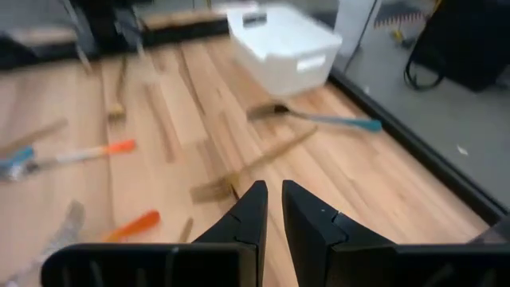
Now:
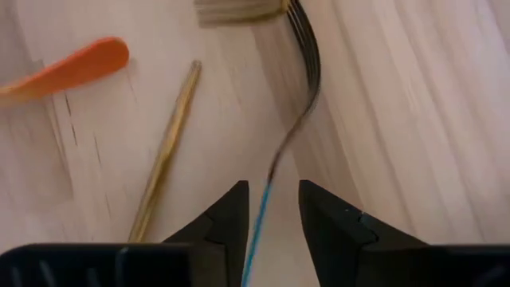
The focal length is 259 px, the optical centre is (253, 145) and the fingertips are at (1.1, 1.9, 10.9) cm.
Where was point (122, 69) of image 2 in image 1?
[156, 224]
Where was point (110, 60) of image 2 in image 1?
[151, 219]
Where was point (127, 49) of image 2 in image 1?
[159, 214]
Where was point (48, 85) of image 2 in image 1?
[122, 232]
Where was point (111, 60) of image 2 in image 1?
[152, 219]
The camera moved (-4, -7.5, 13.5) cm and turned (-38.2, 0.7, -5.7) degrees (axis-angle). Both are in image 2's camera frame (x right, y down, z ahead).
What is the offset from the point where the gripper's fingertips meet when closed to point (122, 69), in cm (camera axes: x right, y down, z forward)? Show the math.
Match in image 1: (156, 224)
Lens distortion: small, but the shift is too small to rely on once the turn is undone
Depth by eye: about 13.2 cm
Right of the camera = (x - centre x) * depth / focal length = (122 - 253) * 13.2 / 259 = -6.7 cm
Down from the camera = (y - centre y) * depth / focal length = (69 - 145) * 13.2 / 259 = -3.9 cm
Offset = (right, down, depth) - fingertips = (-6.7, -3.9, 13.2) - (1.1, 1.9, 10.9) = (-7.8, -5.8, 2.3) cm
Is that point where the fingertips would close? no
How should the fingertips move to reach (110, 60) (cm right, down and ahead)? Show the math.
Match in image 1: (151, 219)
Lens distortion: small
Corrected for the turn = (151, 219) rotated by (38.2, -0.7, 5.7) degrees = (144, 27)
Shift in x = 144 - 110 = 34 px
Pixels from centre = 144 - 253 = -109 px
Depth = (focal length * move right - pixels from centre * move ahead) / shift = (259 * (-4) - (-109) * 13.5) / 34 = (-1036 - (-1471.5)) / 34 = 435.5 / 34 = 12.8 cm
Right of the camera = (x - centre x) * depth / focal length = (110 - 253) * 12.8 / 259 = -7.1 cm
Down from the camera = (y - centre y) * depth / focal length = (60 - 145) * 12.8 / 259 = -4.2 cm
Offset = (right, down, depth) - fingertips = (-7.1, -4.2, 12.8) - (1.1, 1.9, 10.9) = (-8.2, -6.1, 1.9) cm
Is that point where the fingertips would close? no
